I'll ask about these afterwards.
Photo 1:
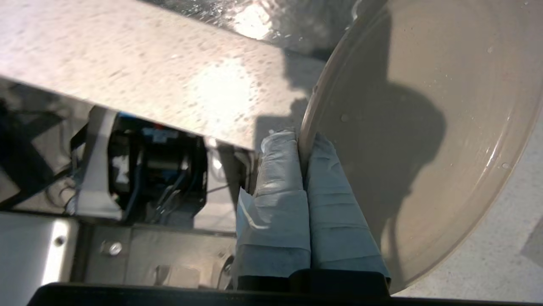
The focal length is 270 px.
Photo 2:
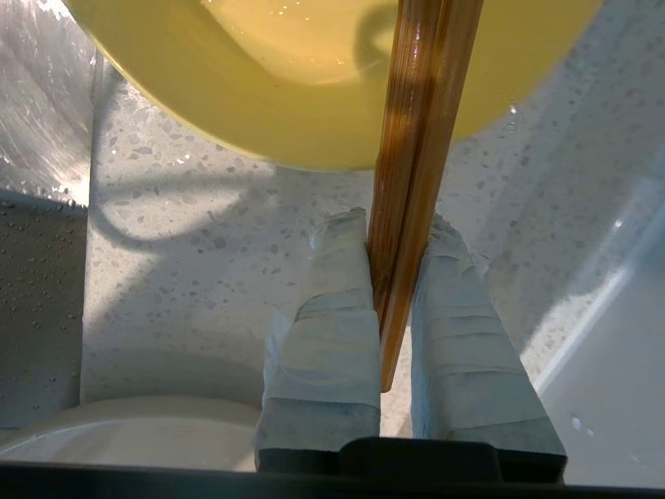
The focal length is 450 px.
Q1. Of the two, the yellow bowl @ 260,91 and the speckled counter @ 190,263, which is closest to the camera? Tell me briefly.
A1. The yellow bowl.

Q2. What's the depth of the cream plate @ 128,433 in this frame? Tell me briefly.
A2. Maybe 19.4 centimeters.

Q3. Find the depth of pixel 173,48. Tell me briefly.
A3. About 11.0 centimeters.

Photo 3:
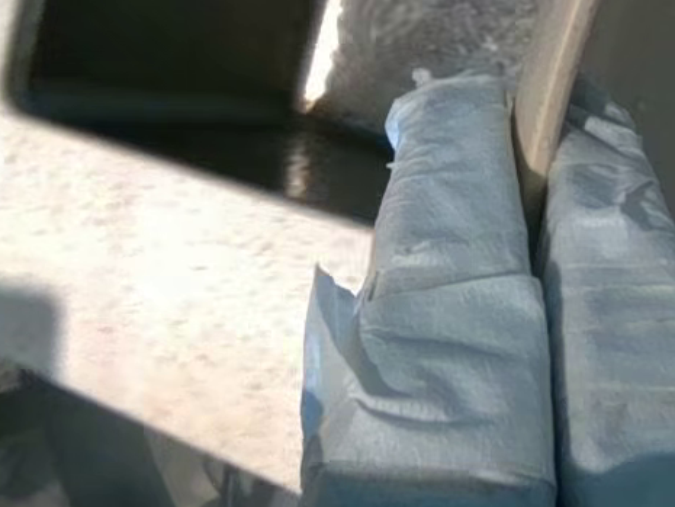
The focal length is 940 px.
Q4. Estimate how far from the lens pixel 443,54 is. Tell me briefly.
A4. It's 54.4 centimeters away.

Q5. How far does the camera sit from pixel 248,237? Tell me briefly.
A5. The depth is 35.5 centimeters.

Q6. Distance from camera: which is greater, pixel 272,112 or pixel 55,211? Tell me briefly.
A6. Pixel 272,112 is deeper.

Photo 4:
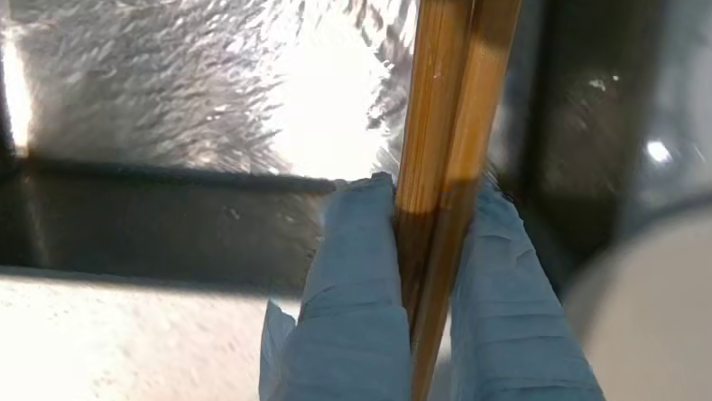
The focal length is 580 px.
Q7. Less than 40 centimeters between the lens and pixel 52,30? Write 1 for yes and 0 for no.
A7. 0

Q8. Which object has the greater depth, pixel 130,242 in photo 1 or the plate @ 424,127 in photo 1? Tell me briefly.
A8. It would be pixel 130,242 in photo 1.

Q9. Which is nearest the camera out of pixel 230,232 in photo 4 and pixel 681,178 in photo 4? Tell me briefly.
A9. Pixel 681,178 in photo 4.

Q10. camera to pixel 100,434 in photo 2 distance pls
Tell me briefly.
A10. About 19.4 centimeters from the camera.

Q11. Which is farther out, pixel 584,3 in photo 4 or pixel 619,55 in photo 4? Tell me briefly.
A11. It's pixel 584,3 in photo 4.

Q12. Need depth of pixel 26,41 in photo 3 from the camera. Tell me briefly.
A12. It's roughly 41.9 centimeters from the lens.

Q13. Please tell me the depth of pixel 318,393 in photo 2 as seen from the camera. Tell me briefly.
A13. 8.1 centimeters, roughly.

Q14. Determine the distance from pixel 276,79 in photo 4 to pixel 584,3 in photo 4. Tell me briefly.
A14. About 26.1 centimeters.

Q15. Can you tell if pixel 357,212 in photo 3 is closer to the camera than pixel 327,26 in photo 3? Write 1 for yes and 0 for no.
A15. 1

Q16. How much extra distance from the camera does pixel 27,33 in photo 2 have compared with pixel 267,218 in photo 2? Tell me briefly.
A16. Pixel 27,33 in photo 2 sits 14.4 centimeters further back.

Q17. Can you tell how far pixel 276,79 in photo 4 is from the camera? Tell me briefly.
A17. It's about 52.2 centimeters away.

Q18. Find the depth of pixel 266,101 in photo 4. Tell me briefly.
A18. Looks like 52.8 centimeters.

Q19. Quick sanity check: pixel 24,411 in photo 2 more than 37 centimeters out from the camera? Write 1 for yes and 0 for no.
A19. 0

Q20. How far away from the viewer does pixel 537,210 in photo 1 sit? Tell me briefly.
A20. Depth: 28.6 centimeters.

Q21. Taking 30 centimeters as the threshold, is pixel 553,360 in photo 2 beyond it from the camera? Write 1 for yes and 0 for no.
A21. 0

